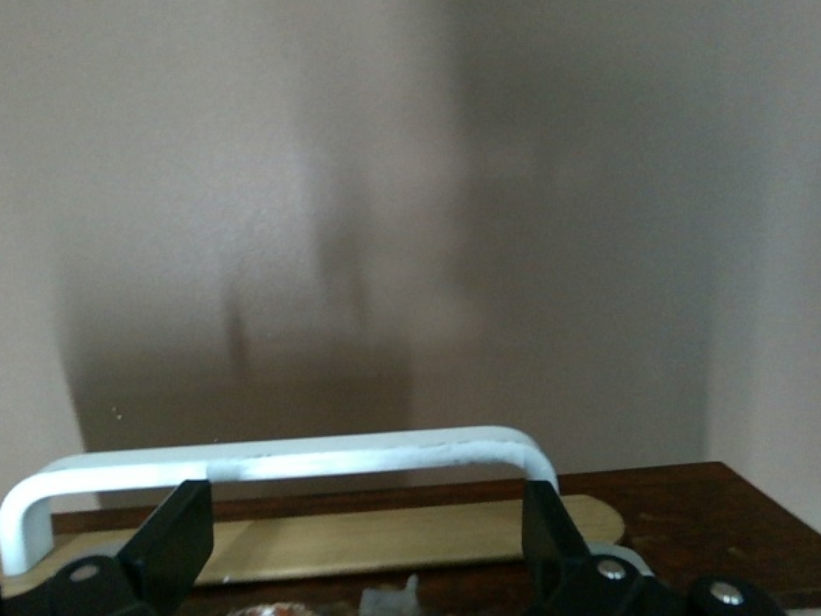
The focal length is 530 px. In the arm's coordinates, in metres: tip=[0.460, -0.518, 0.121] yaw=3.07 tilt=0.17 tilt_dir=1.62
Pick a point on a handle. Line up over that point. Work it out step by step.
Handle: at (25, 540)
Going straight down, the gripper lands at: (377, 348)
Gap right in the image ≈ -0.105 m
Gap up in the image ≈ -0.010 m
Image right, in the arm's axes = (cos(yaw), sin(yaw)) = (cos(3.07), sin(3.07)) = (-0.997, 0.072)
Image up, in the arm's axes = (-sin(yaw), cos(yaw)) = (-0.072, -0.997)
Move = gap right × image right + gap up × image up = -0.105 × (-0.997, 0.072) + (-0.010) × (-0.072, -0.997) = (0.105, 0.002) m
New position = tip + move = (0.460, -0.518) + (0.105, 0.002) = (0.565, -0.516) m
Length of the move = √(0.105² + 0.002²) = 0.105 m
Already lined up (within 0.02 m)? 0.105 ≥ 0.02, so no
